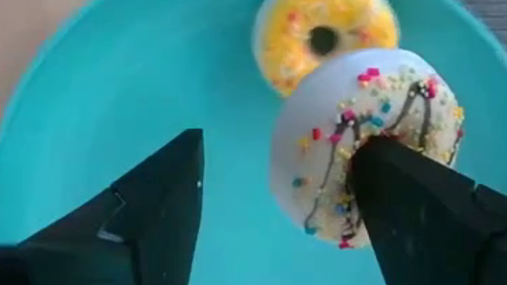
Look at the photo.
Would shoving the white donut at x=337, y=129 rightward bring it closer to the middle of the picture? Answer in JSON.
=> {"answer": "no"}
Cropping away the lower part of the picture bit by bit, which of the white donut at x=337, y=129 or the yellow-frosted donut at x=323, y=31 is the last to remain? Answer in JSON.
=> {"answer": "the yellow-frosted donut"}
Rebuilding this photo as paper cutout layers, should the white donut at x=337, y=129 be placed behind the yellow-frosted donut at x=323, y=31? Answer in JSON.
=> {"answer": "no"}
